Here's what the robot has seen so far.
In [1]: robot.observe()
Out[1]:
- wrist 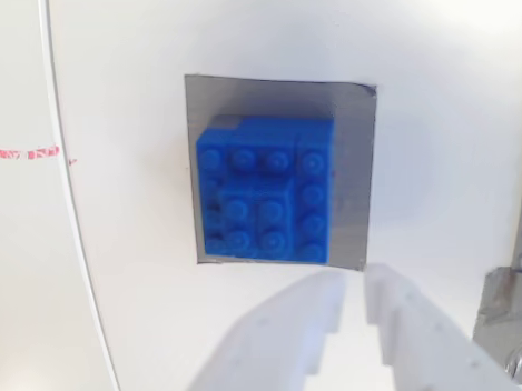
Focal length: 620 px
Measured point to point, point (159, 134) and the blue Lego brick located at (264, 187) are 4.2 cm apart.
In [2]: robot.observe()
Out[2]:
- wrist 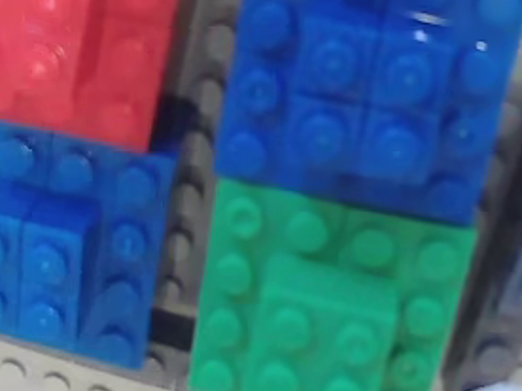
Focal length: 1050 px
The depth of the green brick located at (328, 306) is 12.0 cm.
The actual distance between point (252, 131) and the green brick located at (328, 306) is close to 2.2 cm.
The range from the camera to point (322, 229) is 12.3 cm.
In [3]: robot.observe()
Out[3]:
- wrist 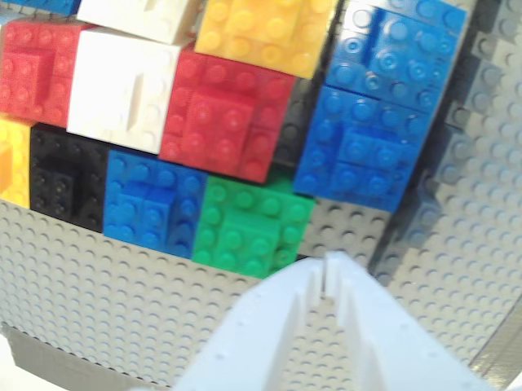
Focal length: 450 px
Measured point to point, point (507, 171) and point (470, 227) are 2.6 cm apart.
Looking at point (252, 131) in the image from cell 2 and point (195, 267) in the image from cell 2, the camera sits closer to point (252, 131) in the image from cell 2.
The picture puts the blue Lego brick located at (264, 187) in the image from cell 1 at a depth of 14.2 cm.
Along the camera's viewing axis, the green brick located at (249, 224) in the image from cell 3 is 12.2 cm out.
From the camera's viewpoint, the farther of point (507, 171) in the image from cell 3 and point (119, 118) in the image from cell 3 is point (507, 171) in the image from cell 3.
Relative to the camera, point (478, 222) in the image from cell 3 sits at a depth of 15.5 cm.
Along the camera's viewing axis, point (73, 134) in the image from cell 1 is 17.3 cm out.
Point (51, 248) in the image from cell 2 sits 12.1 cm from the camera.
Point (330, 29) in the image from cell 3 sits 12.3 cm from the camera.
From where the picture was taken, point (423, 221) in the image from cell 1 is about 16.7 cm away.
